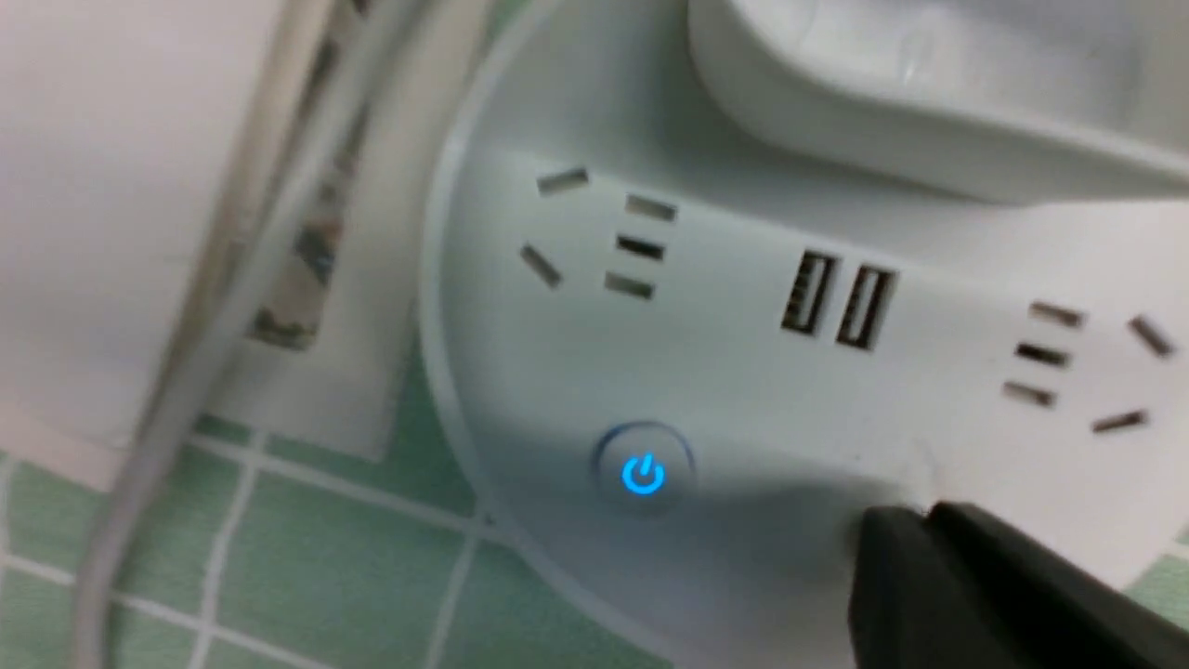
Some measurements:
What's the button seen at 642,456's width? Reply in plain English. 16 mm, roughly.
